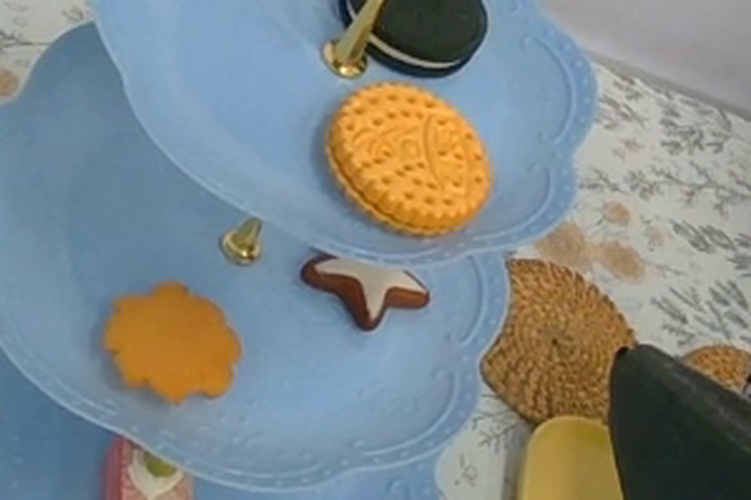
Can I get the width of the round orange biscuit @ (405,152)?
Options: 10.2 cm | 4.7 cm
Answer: 4.7 cm
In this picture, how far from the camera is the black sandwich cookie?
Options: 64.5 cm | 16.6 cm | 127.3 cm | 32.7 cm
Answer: 32.7 cm
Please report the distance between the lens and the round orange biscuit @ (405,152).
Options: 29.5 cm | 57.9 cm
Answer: 29.5 cm
